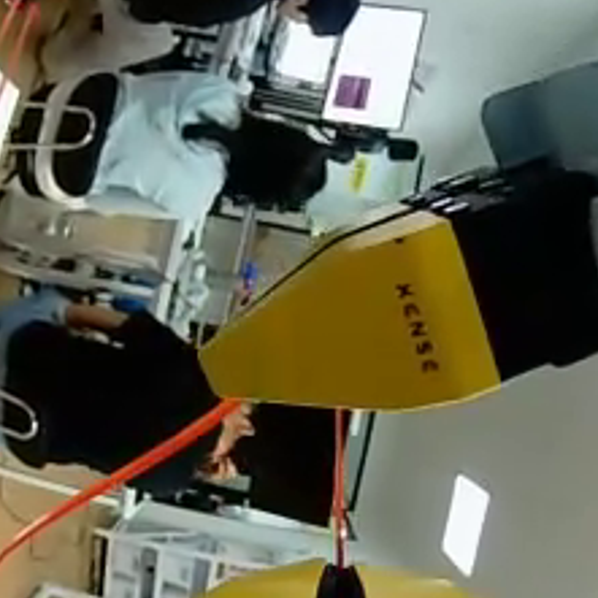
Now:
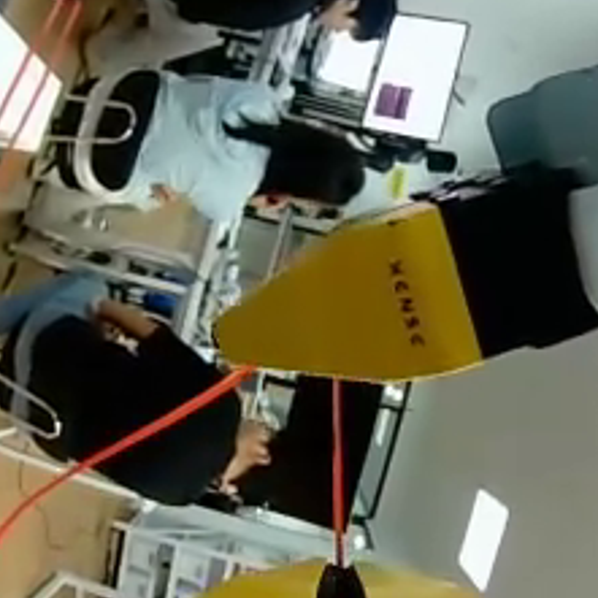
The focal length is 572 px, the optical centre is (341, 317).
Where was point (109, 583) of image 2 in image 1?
[95, 591]
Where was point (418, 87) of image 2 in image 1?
[376, 77]
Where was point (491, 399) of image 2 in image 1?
hidden
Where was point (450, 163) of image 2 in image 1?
[412, 151]
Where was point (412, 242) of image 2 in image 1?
[422, 260]
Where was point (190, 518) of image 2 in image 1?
[172, 520]
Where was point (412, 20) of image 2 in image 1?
[370, 10]
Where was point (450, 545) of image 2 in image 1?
[432, 533]
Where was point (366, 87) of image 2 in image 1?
[325, 79]
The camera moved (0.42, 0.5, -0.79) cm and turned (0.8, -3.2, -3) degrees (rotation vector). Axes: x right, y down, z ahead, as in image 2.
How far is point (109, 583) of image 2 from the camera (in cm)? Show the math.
Match in image 1: (95, 591)
Lens distortion: too large to triangulate
Depth: about 407.0 cm
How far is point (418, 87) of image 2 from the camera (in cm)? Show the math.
Match in image 1: (376, 77)
Lens distortion: too large to triangulate
Depth: about 233.8 cm
